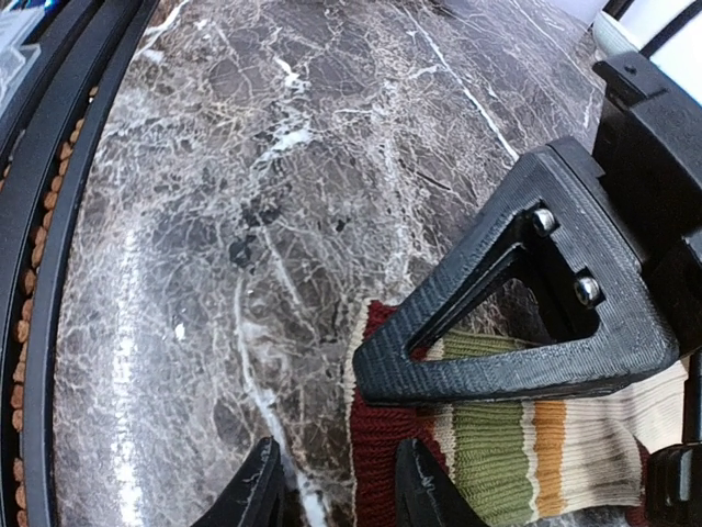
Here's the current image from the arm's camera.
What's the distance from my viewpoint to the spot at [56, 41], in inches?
5.7 inches
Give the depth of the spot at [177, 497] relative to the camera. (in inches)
3.3 inches
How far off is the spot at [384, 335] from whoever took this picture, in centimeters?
9.8 centimeters
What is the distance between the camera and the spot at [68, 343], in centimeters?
9.3 centimeters
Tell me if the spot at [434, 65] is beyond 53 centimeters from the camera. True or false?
false
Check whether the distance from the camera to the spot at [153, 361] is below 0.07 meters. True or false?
false
